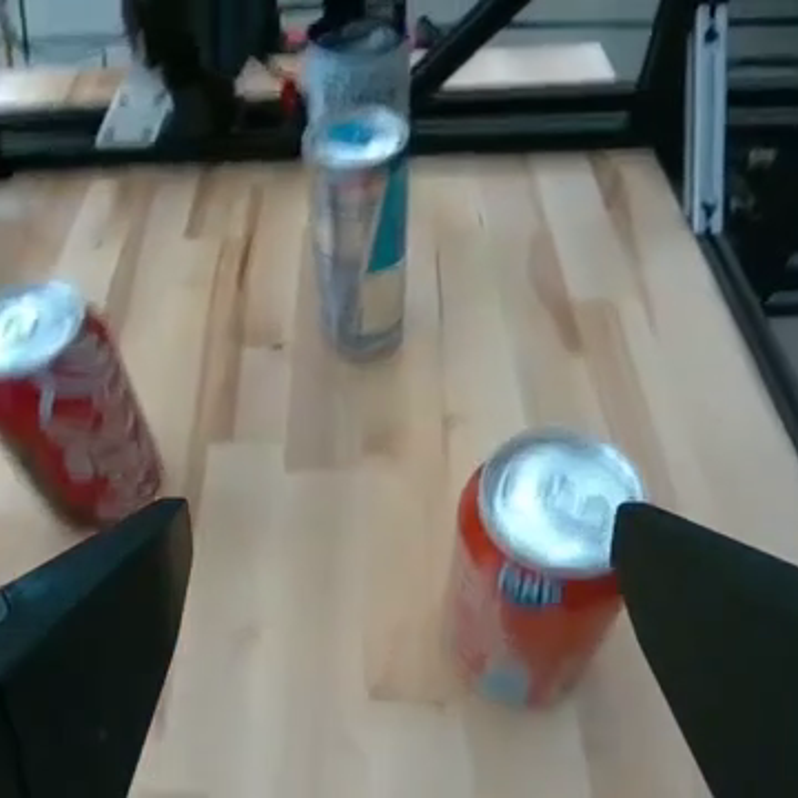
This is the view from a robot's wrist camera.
If you stood facing the lens, would the red cola can seen at (34, 342) be on your right compared to the silver can seen at (355, 142)?
yes
After a vertical cut through the gripper's center, which piece, right or left, should I keep to hold on to the red cola can seen at (34, 342)?
left
